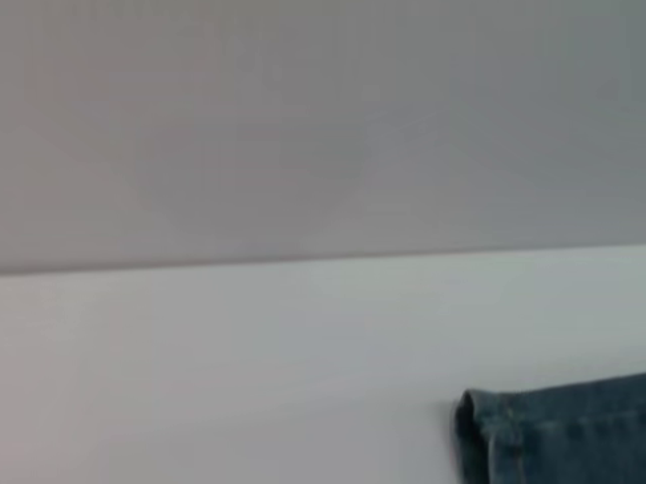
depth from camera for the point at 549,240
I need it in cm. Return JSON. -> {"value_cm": 42.0}
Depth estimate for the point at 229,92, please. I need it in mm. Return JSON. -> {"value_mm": 327}
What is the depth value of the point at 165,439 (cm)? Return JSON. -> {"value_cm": 33.7}
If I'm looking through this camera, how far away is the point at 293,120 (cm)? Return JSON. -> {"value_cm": 34.1}
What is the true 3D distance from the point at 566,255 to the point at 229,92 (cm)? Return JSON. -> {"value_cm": 20.3}
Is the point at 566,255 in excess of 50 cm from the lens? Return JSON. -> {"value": false}
